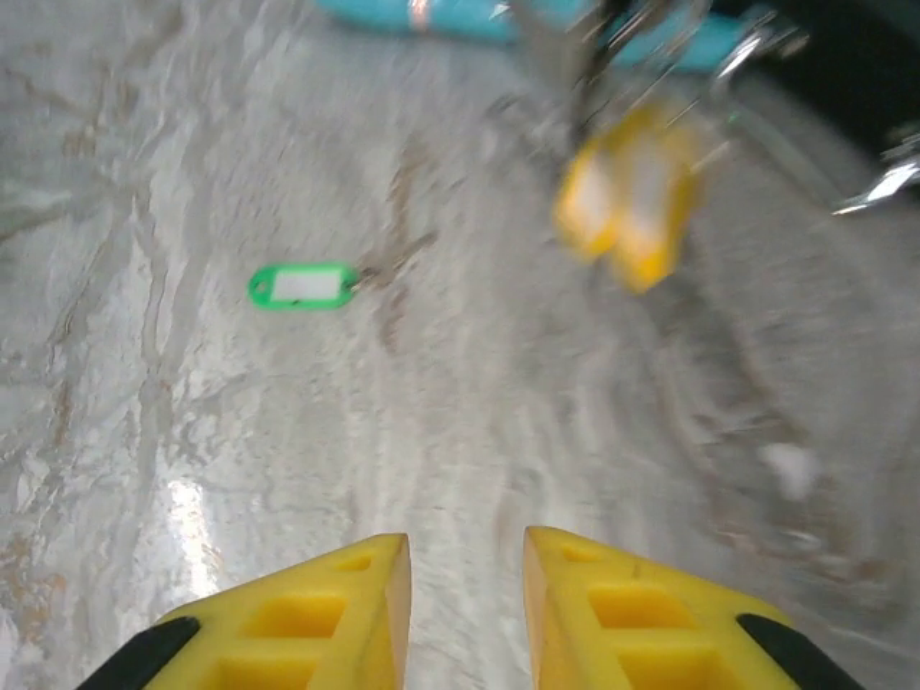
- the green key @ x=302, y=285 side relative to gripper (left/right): left
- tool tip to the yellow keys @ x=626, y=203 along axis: 9.2 cm
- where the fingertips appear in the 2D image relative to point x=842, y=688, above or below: above
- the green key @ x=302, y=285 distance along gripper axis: 17.1 cm
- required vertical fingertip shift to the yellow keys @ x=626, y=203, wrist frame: up 4.1 cm
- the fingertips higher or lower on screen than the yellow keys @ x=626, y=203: lower
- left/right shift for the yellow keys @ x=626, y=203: right 4.6 cm
